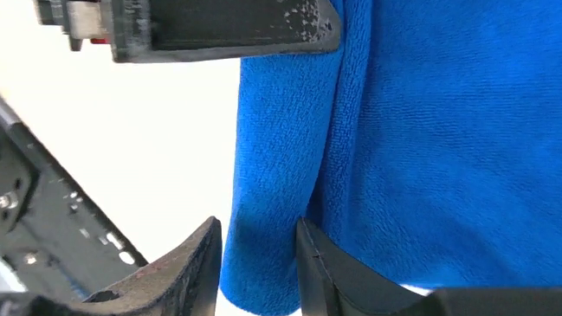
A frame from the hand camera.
Question: How much lateral travel brings the tool tip in line with the dark blue towel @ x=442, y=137?
Answer: Right: 73 mm

Question: What distance separates the dark blue towel from the camera?
Answer: ~151 mm

